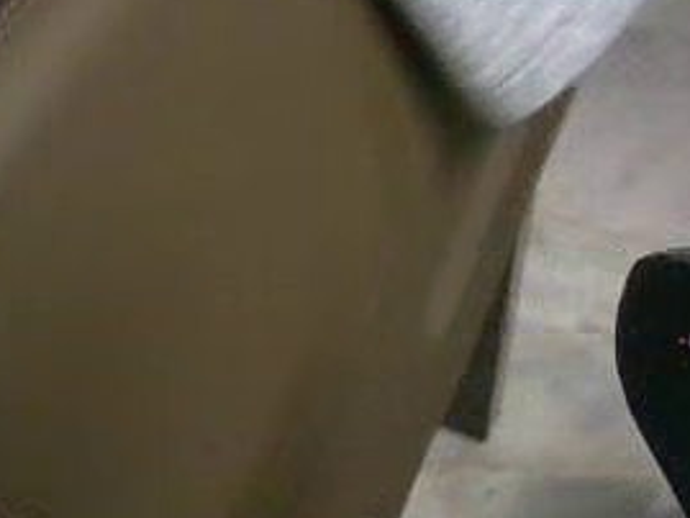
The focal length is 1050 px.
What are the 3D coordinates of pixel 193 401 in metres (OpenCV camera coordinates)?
(-0.032, 0.030, 0.220)

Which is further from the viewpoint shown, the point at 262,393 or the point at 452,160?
the point at 452,160

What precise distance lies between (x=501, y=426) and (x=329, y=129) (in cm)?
69.5

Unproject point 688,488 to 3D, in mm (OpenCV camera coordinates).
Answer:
(29, 20, 95)

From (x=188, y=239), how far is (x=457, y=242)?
128 mm

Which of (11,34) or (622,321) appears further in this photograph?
(11,34)

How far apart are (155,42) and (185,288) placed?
51 mm

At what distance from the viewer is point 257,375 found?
9.40 inches

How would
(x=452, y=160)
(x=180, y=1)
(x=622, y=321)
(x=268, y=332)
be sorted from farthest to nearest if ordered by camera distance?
(x=452, y=160) > (x=268, y=332) > (x=180, y=1) > (x=622, y=321)

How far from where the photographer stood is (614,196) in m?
1.02

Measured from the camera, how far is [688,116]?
1.07m

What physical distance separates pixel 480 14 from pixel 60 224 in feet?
0.40

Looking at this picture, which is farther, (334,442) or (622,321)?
(334,442)

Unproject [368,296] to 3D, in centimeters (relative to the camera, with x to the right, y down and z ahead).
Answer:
(0.5, 1.0, 27.5)

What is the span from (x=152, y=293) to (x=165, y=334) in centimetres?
1.0

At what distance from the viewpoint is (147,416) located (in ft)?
0.68

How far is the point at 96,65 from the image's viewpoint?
181 mm

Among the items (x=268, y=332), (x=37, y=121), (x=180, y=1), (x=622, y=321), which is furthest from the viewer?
(x=268, y=332)

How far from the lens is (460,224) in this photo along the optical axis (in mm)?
320

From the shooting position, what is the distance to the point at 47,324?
180mm

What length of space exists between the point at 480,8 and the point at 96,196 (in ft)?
0.37

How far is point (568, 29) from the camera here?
266 mm

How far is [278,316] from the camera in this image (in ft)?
0.79
